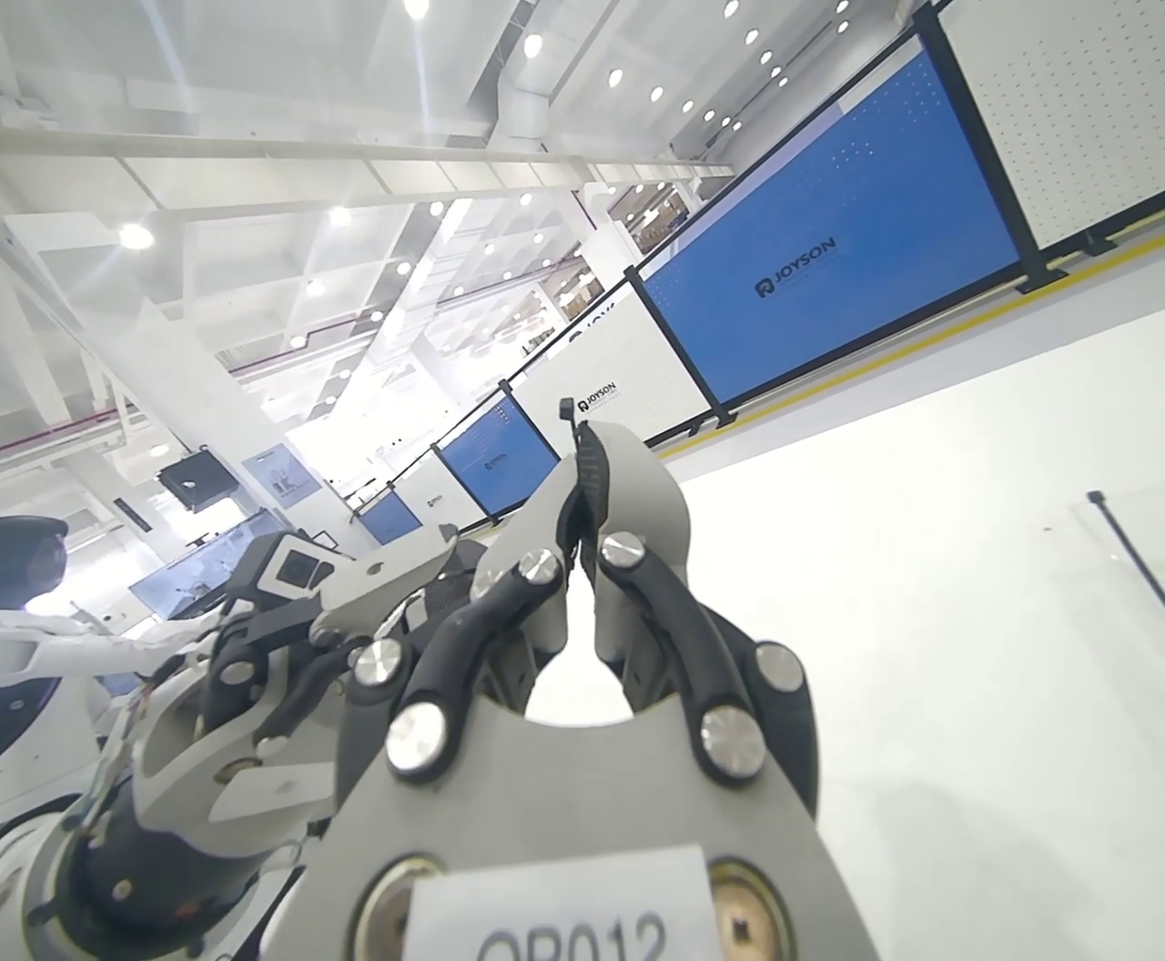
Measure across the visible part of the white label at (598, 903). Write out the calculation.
Physical size ≈ 3.2 cm
Edges: (410, 903), (712, 903)
Size in the image = 712 − 410 = 302 px
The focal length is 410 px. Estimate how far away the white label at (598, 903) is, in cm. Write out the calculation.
Distance from the camera = focal length × physical size ÷ size in the image = 410 × 3.2 ÷ 302 = 4.3 cm
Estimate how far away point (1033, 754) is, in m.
0.16
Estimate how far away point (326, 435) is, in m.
5.00
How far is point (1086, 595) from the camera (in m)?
0.20
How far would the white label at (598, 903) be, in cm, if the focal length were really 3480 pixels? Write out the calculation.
Distance from the camera = focal length × physical size ÷ size in the image = 3480 × 3.2 ÷ 302 = 36.9 cm
